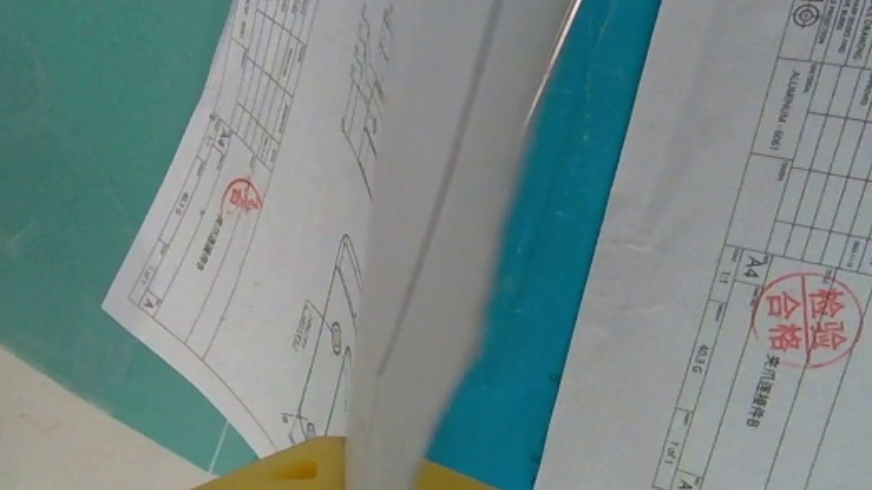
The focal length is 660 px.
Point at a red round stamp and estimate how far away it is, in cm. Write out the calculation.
Position in the image: (805, 311)
Opposite edges: (807, 273), (807, 368)
Size in the image = 368 - 273 = 95 px
True size ≈ 2.5 cm
Depth = focal length × true size / size in the image = 660 × 2.5 / 95 = 17.4 cm
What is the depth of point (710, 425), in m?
0.18
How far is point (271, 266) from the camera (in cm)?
22.2
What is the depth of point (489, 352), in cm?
19.8
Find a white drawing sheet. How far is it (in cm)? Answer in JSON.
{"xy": [713, 440], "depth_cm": 17.8}
